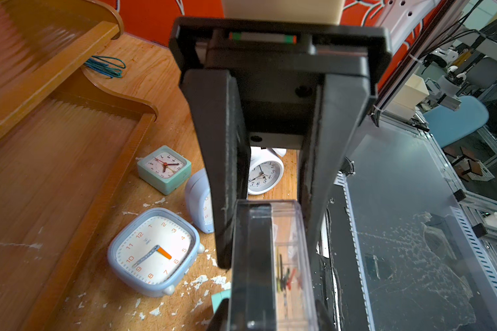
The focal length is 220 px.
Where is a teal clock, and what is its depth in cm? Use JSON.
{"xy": [163, 168], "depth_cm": 35.9}
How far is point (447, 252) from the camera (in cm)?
49.8
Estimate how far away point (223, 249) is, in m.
0.10
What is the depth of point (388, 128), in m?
0.77
